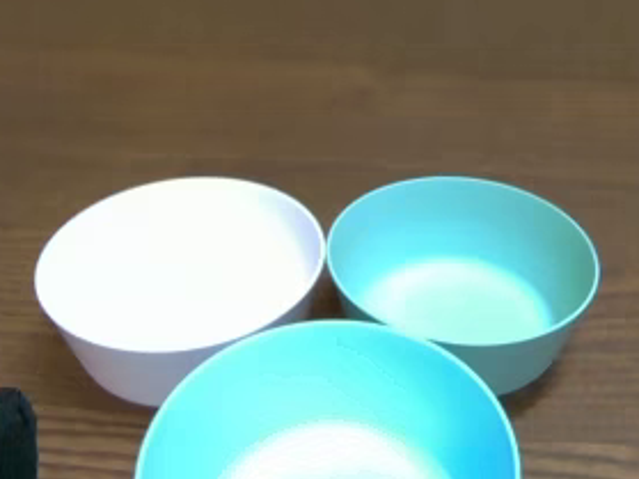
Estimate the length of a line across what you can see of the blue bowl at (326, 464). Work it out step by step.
Physical span ≈ 11.9 cm
Edges: (140, 448), (516, 448)
Span in pixels = 516 − 140 = 376 px
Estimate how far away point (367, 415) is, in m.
0.289
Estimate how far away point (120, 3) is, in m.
0.612
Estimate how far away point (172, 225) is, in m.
0.361
